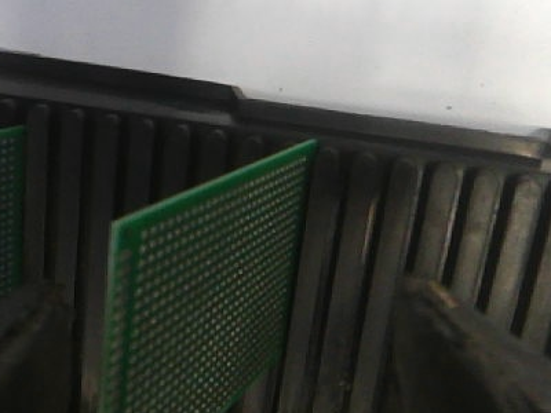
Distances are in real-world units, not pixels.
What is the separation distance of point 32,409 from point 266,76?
0.128m

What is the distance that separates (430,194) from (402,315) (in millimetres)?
59

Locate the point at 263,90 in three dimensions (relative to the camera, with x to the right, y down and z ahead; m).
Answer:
(-0.003, -0.035, 0.200)

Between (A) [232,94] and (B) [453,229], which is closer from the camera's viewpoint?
(B) [453,229]

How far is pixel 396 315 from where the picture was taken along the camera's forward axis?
119 mm

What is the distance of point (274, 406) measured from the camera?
192mm

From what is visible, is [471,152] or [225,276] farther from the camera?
[471,152]

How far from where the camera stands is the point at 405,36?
0.634ft

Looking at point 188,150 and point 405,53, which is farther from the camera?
point 405,53

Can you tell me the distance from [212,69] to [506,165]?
0.086 metres

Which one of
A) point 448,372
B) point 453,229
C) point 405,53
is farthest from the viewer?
point 405,53

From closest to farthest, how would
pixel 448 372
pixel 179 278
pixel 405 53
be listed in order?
1. pixel 448 372
2. pixel 179 278
3. pixel 405 53

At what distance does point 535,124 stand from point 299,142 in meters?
0.070

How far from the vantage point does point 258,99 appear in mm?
195

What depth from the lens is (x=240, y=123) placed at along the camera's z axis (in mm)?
176

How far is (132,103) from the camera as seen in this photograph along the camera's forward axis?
0.593 feet

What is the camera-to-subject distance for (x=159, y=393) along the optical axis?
0.418 ft

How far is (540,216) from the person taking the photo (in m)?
0.168

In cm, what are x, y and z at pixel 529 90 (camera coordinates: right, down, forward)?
(7.0, -3.3, 19.3)

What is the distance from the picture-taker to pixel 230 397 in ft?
0.526

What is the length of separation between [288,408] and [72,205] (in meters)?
0.080

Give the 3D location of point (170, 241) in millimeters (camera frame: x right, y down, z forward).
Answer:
(-18, 6, 117)

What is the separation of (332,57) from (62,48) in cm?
8.3
